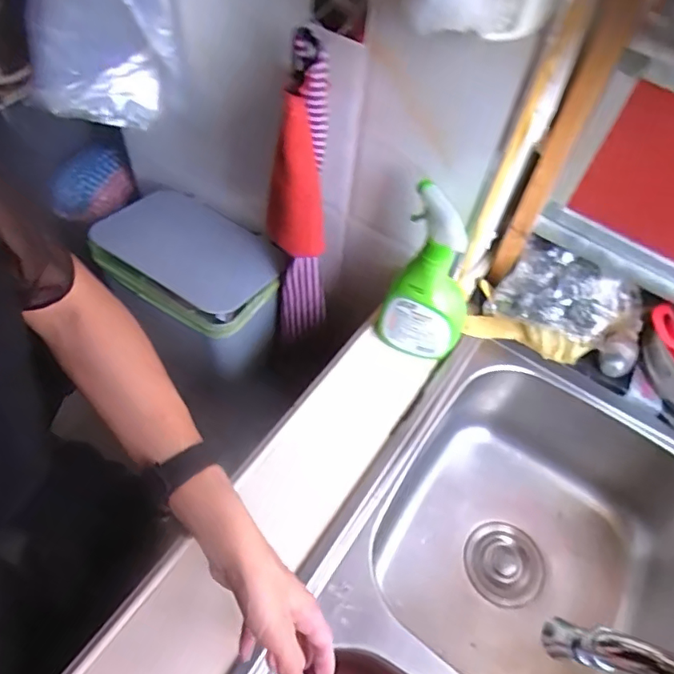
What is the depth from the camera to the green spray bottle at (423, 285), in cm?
63.3
